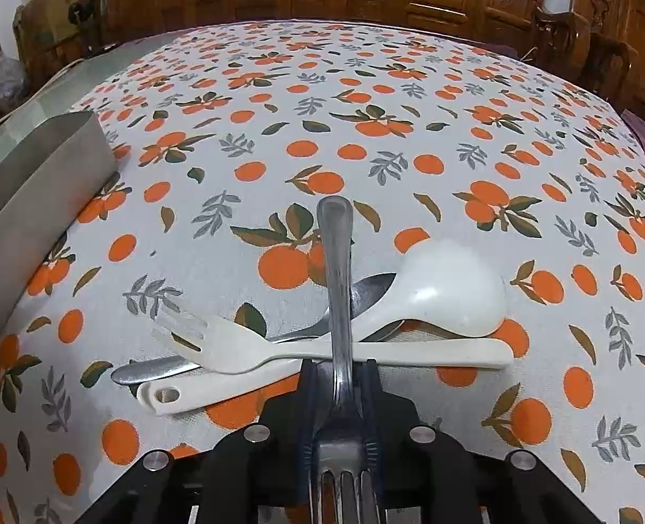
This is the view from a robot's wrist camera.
Q1. If you stretched a string from the surface at x=271, y=518 straight to the surface at x=229, y=77, how long would it be, in mm? A rough figure will do.
A1. 396 millimeters

Q2. If you stretched a string from the surface at x=570, y=240 straight to the surface at x=477, y=251, how long would it be, in mm? A rough figure will do.
A2. 77 millimeters

Q3. If you stretched a string from the surface at x=510, y=43 straight to the surface at x=72, y=395, how long would it be, in mm? A rough figure will do.
A3. 1290 millimeters

Q4. Find the distance between the surface at x=510, y=43 and the camera. Give it in mm. A rough figure will do.
A4. 790 millimeters

Q5. How far into the scene is the surface at x=229, y=77, counting from the camera, in mm? A rough figure will do.
A5. 327 millimeters

Q6. Depth of the surface at x=588, y=436 from the viewer, in mm? A rough figure will do.
A6. 98 millimeters

Q7. Let me know how far beyond the surface at x=271, y=518 the surface at x=72, y=395 sits along the viewing direction. Give it in mm. A rough figure will do.
A7. 27 millimeters

